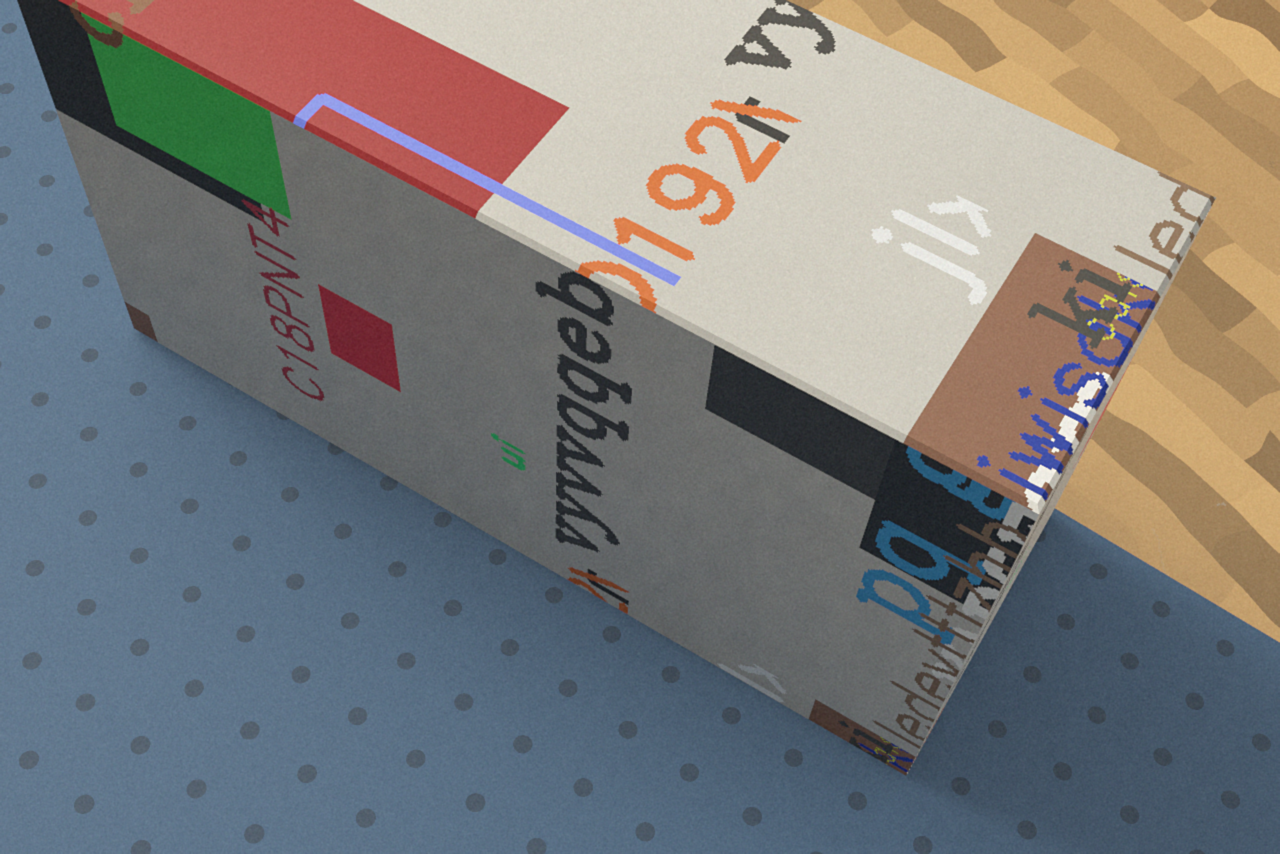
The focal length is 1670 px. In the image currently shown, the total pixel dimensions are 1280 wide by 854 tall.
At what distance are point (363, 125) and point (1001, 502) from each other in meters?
0.10

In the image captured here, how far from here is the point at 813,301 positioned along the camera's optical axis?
223mm

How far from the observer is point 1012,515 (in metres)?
0.21

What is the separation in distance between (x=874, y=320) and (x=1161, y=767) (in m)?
0.12

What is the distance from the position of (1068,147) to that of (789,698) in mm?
106

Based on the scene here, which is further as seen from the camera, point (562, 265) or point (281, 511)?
point (281, 511)

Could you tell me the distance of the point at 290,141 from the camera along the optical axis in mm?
241

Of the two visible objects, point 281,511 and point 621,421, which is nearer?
point 621,421

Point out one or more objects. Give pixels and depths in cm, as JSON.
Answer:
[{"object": "box", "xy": [643, 297], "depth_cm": 22.2}]

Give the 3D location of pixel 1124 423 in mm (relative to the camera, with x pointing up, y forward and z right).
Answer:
(1, 327, 95)

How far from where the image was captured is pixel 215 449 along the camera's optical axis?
0.31 metres

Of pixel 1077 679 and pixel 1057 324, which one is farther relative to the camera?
pixel 1077 679

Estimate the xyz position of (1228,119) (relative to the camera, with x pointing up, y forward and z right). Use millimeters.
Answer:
(69, 373, 132)

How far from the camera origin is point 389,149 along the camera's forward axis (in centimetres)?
23.4

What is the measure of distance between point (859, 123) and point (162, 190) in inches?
4.57

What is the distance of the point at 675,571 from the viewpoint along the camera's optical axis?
0.904 ft

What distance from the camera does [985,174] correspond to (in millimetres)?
237

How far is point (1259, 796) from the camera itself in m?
0.29
